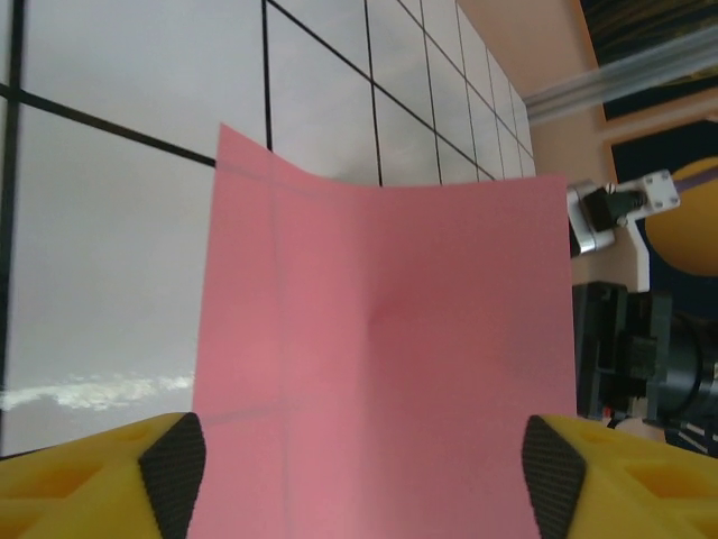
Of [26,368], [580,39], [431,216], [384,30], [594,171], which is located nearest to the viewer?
[26,368]

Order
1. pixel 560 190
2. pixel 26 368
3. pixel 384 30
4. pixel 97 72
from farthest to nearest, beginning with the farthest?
1. pixel 384 30
2. pixel 560 190
3. pixel 97 72
4. pixel 26 368

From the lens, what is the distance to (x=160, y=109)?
0.537 ft

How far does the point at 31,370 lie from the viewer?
4.66 inches

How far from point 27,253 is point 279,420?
11.1 centimetres

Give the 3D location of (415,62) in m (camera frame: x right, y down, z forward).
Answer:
(0.050, -0.177, 0.373)

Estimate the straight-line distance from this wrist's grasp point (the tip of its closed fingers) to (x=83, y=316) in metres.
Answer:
0.093

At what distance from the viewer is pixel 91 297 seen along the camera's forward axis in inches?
5.26

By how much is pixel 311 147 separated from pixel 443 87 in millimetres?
239

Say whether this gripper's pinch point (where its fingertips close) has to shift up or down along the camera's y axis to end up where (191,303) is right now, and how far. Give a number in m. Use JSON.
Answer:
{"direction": "up", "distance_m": 0.023}

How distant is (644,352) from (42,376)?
0.232 meters

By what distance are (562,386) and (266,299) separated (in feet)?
0.440

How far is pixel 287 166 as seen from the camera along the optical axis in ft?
0.712

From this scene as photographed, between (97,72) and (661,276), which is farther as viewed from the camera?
(661,276)

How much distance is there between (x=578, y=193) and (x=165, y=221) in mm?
210

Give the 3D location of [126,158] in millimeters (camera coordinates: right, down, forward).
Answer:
(-78, -38, 150)

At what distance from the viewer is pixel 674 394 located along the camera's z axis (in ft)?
0.728

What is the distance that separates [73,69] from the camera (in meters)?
0.140

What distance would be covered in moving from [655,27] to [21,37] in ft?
2.563

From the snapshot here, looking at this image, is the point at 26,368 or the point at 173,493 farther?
the point at 26,368

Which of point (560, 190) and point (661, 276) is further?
point (661, 276)

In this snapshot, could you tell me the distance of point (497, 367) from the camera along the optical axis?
20.5cm

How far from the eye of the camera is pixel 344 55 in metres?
0.279

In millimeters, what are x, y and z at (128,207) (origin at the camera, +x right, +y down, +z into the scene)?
(-77, -22, 148)

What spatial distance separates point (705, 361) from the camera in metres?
0.223

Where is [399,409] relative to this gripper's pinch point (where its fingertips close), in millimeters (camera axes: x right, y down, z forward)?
(21, 36, 133)

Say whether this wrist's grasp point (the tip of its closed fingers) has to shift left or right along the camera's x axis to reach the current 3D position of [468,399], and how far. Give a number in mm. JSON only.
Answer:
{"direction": "right", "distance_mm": 51}
